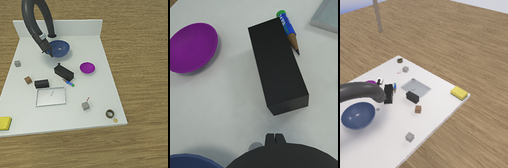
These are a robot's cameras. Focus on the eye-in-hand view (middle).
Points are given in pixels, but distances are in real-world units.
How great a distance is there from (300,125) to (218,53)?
0.20 m

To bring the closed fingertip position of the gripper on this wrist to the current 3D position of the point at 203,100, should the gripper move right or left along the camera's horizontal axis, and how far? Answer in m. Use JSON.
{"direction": "left", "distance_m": 0.104}

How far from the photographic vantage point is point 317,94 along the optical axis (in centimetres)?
23.7

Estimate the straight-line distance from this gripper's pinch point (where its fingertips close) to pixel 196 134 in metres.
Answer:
0.17

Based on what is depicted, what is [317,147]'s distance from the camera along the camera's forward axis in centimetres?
21.0

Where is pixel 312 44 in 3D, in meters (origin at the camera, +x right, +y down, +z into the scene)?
(0.099, -0.067, 0.273)

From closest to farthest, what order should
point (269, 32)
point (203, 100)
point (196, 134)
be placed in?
point (269, 32) → point (196, 134) → point (203, 100)

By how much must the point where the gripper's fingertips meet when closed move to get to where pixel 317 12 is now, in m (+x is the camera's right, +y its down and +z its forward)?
(0.094, -0.172, 0.142)

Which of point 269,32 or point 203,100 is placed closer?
point 269,32

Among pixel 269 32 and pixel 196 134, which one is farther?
pixel 196 134

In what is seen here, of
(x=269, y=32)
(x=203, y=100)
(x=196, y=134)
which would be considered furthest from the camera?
(x=203, y=100)

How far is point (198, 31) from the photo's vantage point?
13.55 inches

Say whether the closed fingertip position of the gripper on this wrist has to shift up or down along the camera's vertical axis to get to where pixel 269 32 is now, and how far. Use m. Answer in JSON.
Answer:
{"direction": "up", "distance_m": 0.124}

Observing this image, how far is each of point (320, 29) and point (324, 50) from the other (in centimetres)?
4.4

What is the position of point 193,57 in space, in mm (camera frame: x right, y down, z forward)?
(-119, -52, 330)

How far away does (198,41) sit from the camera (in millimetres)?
344

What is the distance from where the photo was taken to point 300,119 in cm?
23.0

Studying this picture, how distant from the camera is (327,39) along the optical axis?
0.27 m

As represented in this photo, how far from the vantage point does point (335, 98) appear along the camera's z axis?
228 millimetres

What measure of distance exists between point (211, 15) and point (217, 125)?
0.25 m

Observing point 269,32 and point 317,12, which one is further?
point 317,12

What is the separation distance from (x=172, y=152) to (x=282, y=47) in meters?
0.23

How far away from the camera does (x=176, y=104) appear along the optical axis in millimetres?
300

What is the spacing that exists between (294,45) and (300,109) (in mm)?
105

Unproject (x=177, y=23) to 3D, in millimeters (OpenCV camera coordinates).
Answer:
(-178, -143, 395)

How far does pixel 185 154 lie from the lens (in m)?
0.19

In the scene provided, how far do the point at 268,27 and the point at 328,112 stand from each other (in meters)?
0.15
